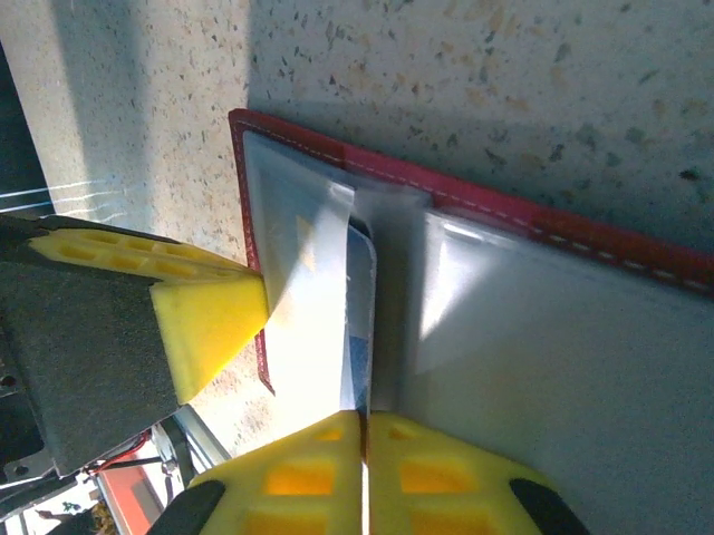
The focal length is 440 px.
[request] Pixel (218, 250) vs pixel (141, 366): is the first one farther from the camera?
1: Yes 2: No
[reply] 1
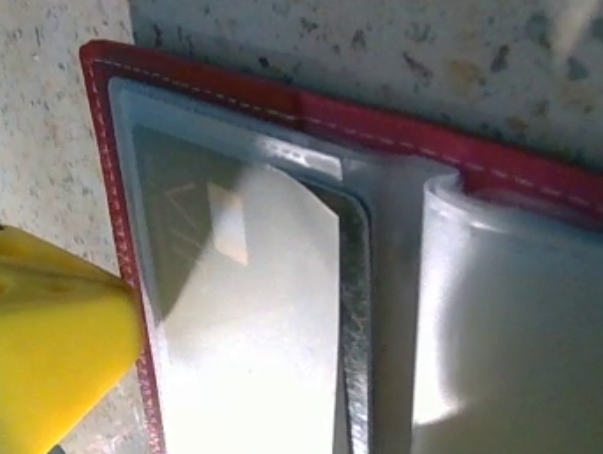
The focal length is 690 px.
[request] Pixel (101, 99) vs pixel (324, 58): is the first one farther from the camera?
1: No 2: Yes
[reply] 2
